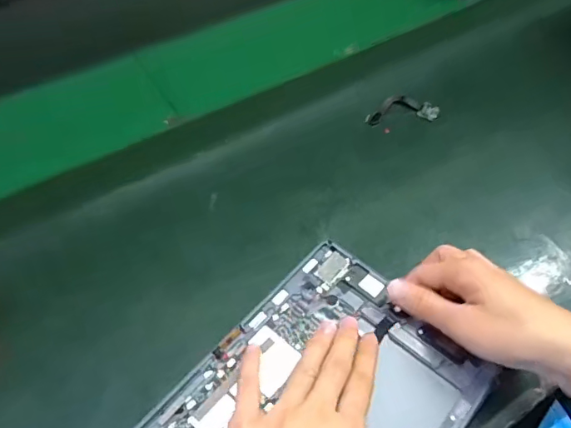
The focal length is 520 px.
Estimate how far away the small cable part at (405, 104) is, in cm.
55.2
